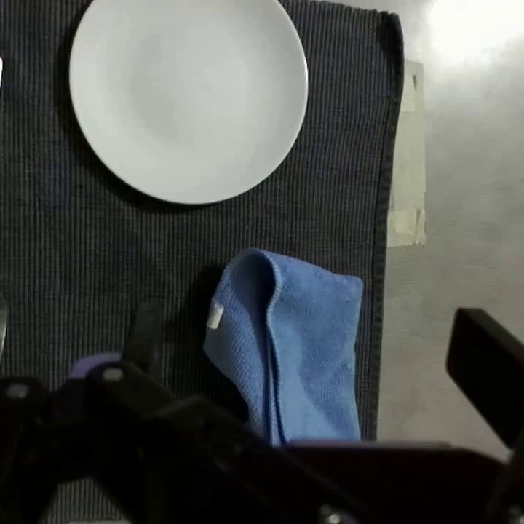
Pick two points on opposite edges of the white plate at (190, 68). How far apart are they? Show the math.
True size ≈ 13.7 cm
Edge pixels: (73, 101), (306, 101)
Size in the image = 306 - 73 = 233 px
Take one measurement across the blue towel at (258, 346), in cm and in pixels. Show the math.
True size ≈ 9.1 cm
Edge pixels: (204, 346), (353, 348)
Size in the image = √((353 - 204)² + (348 - 346)²) = 149 px
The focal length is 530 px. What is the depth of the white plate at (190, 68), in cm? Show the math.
Distance from the camera = focal length × true size / size in the image = 530 × 13.7 / 233 = 31.2 cm
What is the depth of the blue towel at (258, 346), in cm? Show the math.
Distance from the camera = focal length × true size / size in the image = 530 × 9.1 / 149 = 32.4 cm
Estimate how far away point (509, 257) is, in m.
0.371
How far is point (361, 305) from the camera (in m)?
0.349
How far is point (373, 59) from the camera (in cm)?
33.7
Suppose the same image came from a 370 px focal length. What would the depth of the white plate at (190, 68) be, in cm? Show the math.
Distance from the camera = focal length × true size / size in the image = 370 × 13.7 / 233 = 21.8 cm
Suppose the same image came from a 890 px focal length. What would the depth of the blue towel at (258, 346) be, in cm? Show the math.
Distance from the camera = focal length × true size / size in the image = 890 × 9.1 / 149 = 54.4 cm
